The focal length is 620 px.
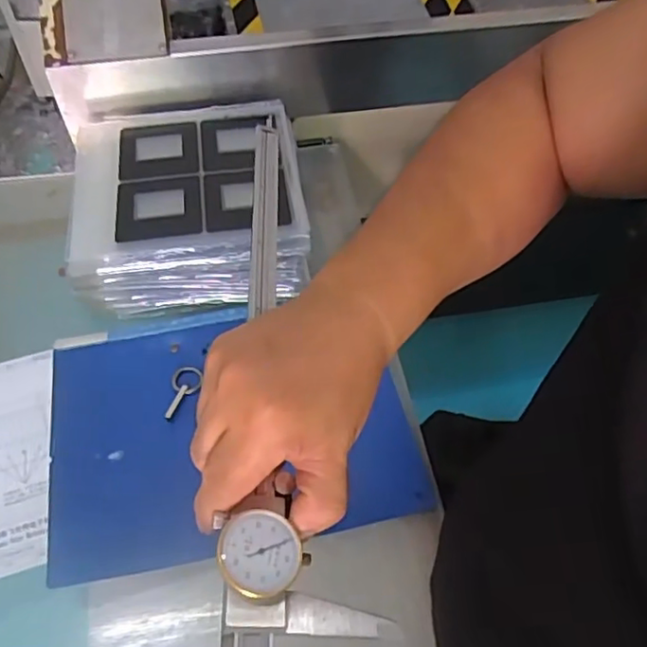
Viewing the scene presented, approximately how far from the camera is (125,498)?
1.678 ft

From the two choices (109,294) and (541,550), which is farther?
(109,294)

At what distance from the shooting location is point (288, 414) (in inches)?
10.59

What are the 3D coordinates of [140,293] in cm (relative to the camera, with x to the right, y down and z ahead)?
(-18.2, -3.0, 61.6)

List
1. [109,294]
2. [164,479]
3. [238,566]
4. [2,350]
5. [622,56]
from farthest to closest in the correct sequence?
[2,350] → [109,294] → [164,479] → [622,56] → [238,566]

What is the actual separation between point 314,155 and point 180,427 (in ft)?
1.361

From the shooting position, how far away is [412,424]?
0.553 metres

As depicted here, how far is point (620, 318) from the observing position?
0.865 feet

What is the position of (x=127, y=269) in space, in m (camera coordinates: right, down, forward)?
(-0.187, -0.051, 0.590)

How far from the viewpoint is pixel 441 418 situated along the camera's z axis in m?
0.681

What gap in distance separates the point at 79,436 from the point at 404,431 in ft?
0.938

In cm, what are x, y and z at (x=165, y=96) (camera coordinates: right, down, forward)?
(-18.3, -26.3, 71.6)

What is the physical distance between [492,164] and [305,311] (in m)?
0.132

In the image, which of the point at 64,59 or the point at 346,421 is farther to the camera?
the point at 64,59

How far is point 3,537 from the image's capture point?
474 millimetres

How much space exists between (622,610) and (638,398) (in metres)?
0.085

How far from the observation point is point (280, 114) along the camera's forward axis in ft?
2.361

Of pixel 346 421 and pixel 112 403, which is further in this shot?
pixel 112 403

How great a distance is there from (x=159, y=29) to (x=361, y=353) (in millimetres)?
545

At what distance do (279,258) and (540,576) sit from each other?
38.5 cm

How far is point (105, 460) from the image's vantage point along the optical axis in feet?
1.745

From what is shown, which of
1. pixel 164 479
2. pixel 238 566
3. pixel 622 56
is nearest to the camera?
pixel 238 566

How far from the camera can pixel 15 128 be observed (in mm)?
1957
